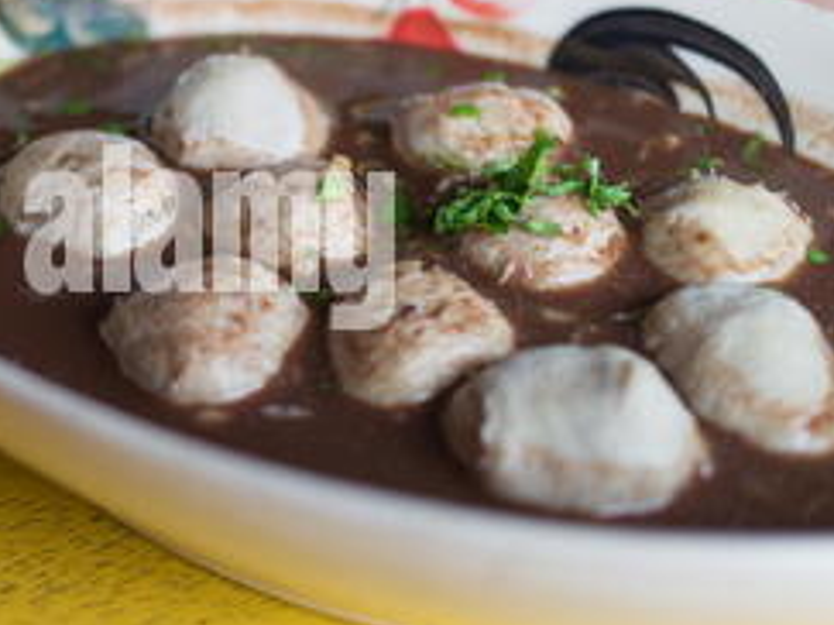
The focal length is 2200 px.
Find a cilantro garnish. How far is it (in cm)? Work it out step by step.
Location: (530, 187)
Edge pixels: (434, 218), (629, 187)
Apparent size = sqrt((629 - 434)**2 + (218 - 187)**2) = 197 px
True size ~ 2.7 cm
Depth = focal length * true size / apparent size = 2200 * 2.7 / 197 = 30.2 cm
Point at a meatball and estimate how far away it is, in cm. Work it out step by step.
Location: (578, 430)
Edge pixels: (447, 413), (705, 451)
Apparent size = sqrt((705 - 447)**2 + (451 - 413)**2) = 261 px
True size ~ 3.1 cm
Depth = focal length * true size / apparent size = 2200 * 3.1 / 261 = 26.1 cm
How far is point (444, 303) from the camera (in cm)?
28.3
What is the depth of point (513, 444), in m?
0.260
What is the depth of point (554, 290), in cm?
29.6
